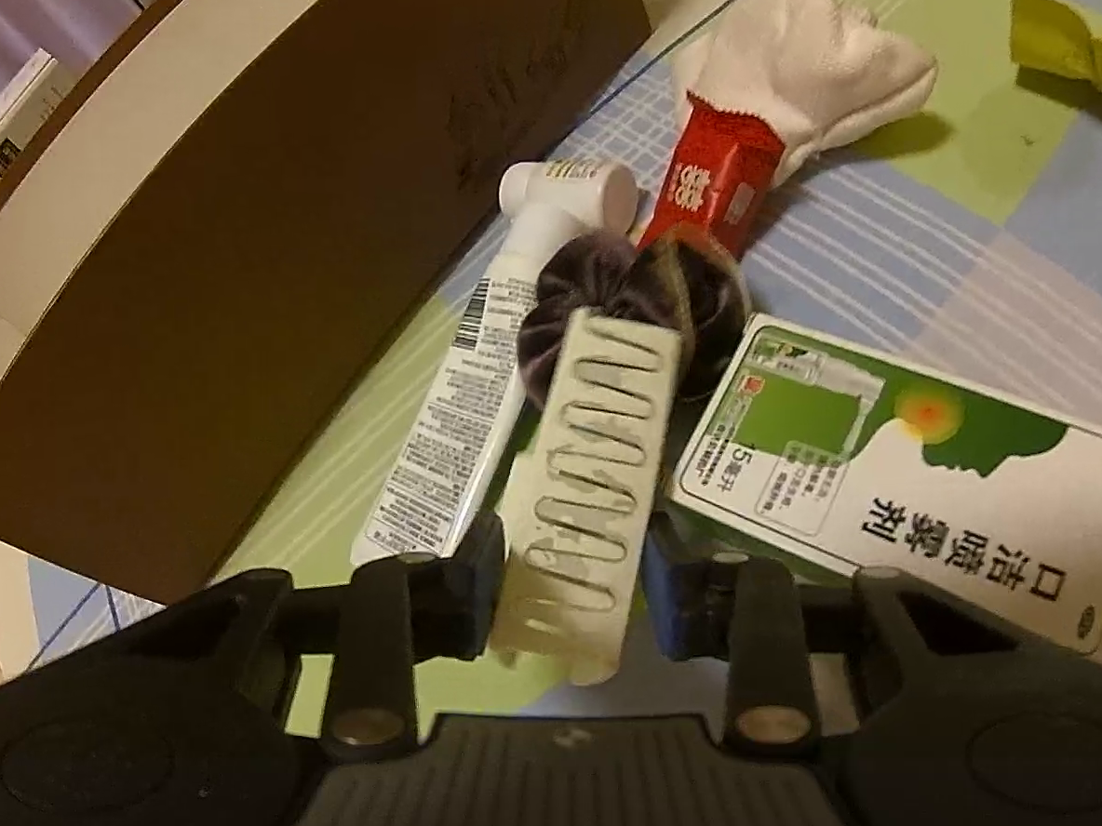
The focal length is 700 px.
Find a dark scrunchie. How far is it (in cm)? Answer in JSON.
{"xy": [686, 286], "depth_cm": 17.9}
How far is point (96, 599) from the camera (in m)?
0.270
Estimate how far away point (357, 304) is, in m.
0.253
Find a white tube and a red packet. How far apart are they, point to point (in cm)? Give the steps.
White tube: pixel (433, 492), depth ≈ 22.1 cm
Red packet: pixel (728, 156), depth ≈ 20.7 cm
Gap across the image ≈ 14.2 cm
Depth gap = 22.1 - 20.7 = 1.4 cm
Total distance = √(gap across the image² + depth gap²) = √(14.2² + 1.4²) = 14.3 cm
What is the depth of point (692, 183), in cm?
21.3
